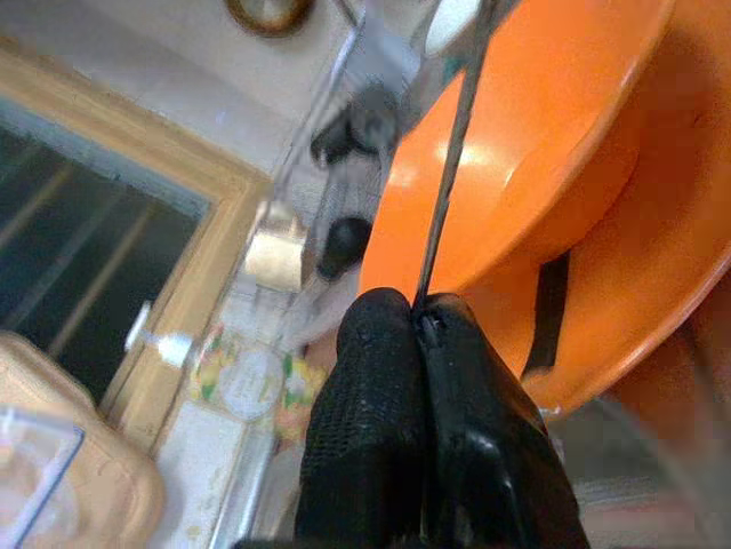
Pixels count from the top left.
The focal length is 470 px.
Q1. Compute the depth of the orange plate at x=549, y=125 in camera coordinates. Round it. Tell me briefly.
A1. From where the picture was taken, the orange plate at x=549, y=125 is about 0.25m away.

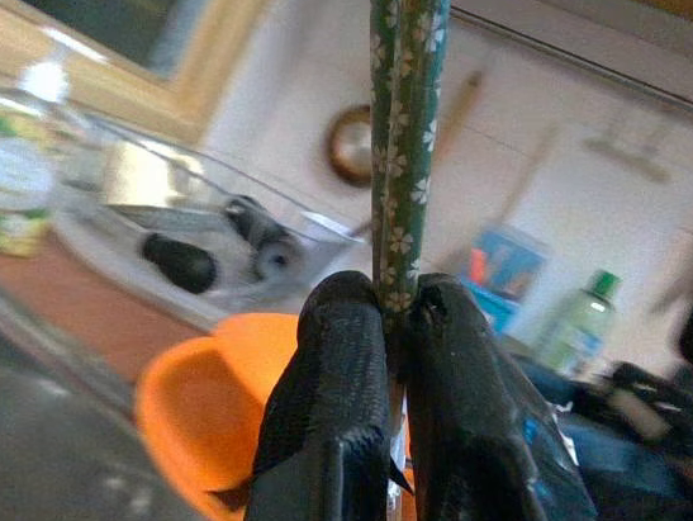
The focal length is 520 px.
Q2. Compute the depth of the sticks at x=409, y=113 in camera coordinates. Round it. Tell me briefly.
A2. From where the picture was taken, the sticks at x=409, y=113 is about 0.07m away.

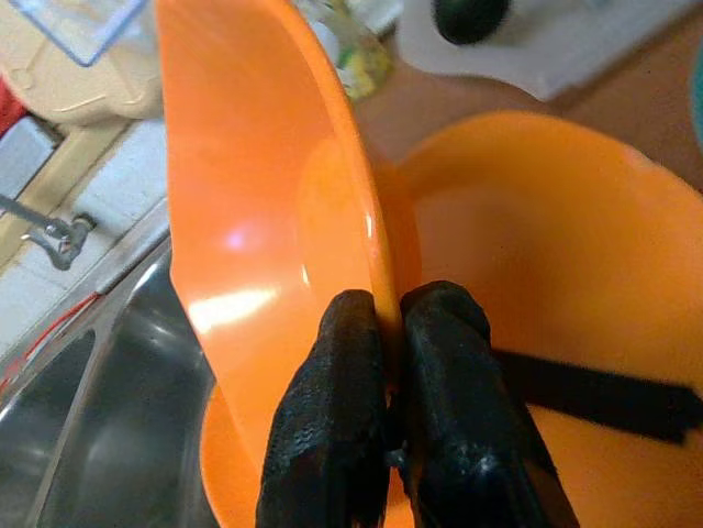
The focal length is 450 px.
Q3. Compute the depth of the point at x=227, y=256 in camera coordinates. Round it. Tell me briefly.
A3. From where the picture was taken, the point at x=227, y=256 is about 0.24m away.

